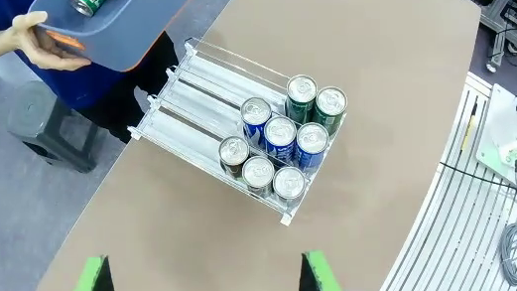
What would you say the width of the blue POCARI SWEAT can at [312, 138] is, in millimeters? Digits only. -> 48
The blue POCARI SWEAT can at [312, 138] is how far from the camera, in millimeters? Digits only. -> 546
